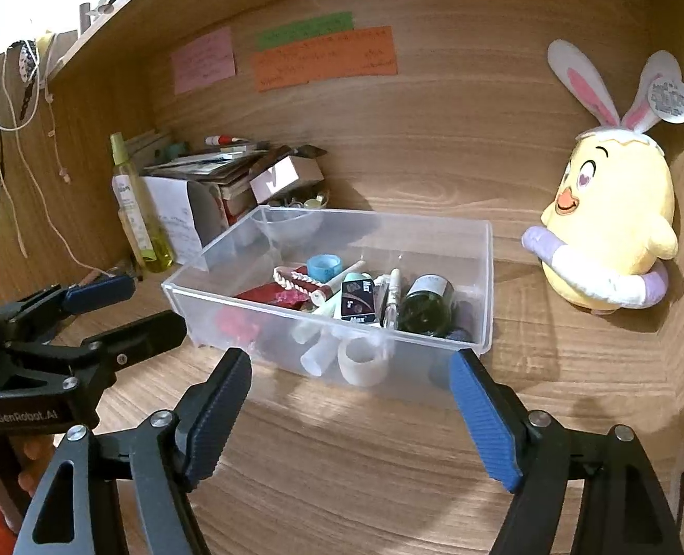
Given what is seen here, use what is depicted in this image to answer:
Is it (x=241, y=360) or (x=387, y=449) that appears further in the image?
(x=387, y=449)

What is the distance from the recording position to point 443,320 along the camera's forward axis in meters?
0.23

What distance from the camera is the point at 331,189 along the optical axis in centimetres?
44.5

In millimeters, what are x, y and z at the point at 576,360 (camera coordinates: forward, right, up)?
(212, 198, -71)

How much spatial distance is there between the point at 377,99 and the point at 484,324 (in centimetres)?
30.5

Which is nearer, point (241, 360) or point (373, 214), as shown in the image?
point (241, 360)

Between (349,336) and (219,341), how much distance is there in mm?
139

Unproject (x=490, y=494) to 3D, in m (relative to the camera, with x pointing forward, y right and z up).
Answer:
(0.148, 0.090, -0.133)

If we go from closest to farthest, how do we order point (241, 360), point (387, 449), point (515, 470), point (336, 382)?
point (515, 470)
point (241, 360)
point (387, 449)
point (336, 382)

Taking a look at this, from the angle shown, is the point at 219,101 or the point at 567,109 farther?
the point at 219,101

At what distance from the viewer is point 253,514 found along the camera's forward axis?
156 millimetres

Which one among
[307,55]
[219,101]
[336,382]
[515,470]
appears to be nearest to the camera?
[515,470]

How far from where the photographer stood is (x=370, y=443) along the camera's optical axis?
0.641 ft

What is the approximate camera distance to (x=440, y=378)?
188mm

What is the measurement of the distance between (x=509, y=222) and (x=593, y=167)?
171 mm

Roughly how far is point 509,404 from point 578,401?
17.4cm

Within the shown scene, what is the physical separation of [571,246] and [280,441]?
0.27 metres

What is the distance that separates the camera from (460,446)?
18.1cm

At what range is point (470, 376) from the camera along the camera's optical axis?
0.10 m

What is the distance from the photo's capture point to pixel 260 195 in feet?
1.31

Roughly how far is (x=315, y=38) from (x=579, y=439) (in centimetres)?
44.8

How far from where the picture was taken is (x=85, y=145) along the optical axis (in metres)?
0.37

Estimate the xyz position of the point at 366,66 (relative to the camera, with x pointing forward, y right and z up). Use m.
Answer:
(0.327, 0.029, 0.255)
